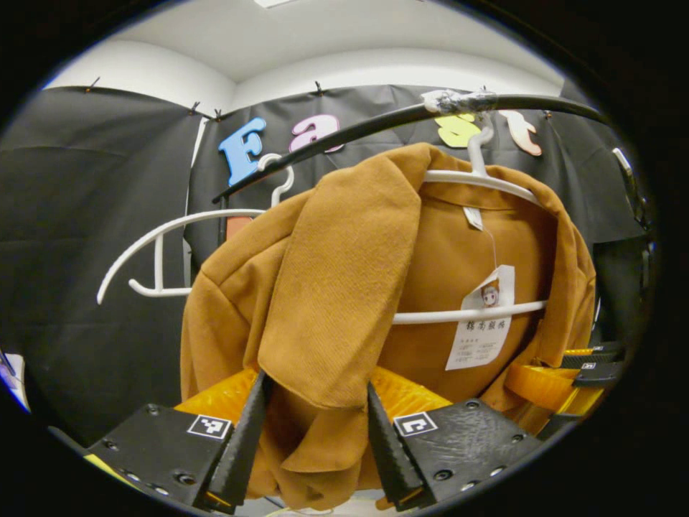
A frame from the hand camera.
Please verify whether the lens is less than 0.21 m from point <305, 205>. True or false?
True
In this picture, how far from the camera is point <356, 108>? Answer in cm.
69.7 cm, roughly.
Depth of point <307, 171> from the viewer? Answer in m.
0.717 m or so.
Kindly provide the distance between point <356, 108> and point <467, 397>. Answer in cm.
The distance is about 94.9 cm.
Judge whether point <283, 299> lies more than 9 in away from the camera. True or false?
False
